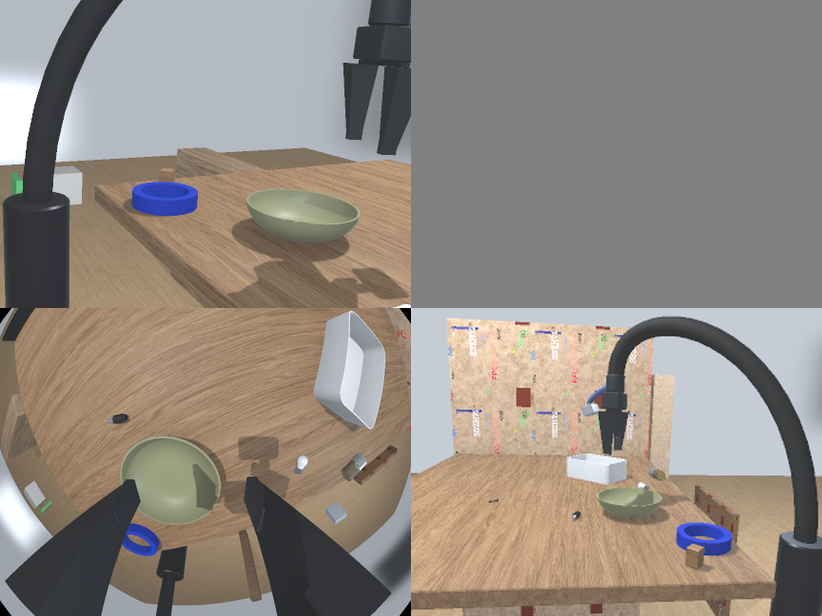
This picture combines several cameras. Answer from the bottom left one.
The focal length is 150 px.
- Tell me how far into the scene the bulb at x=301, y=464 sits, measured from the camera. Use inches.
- approximately 8.9 inches
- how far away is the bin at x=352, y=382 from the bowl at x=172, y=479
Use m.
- approximately 0.393 meters
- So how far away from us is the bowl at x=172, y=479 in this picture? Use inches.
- approximately 10.0 inches
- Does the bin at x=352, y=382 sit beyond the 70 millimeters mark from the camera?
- yes
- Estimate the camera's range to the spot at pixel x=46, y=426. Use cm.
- approximately 21.4 centimeters
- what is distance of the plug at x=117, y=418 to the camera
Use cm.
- approximately 20.2 centimeters
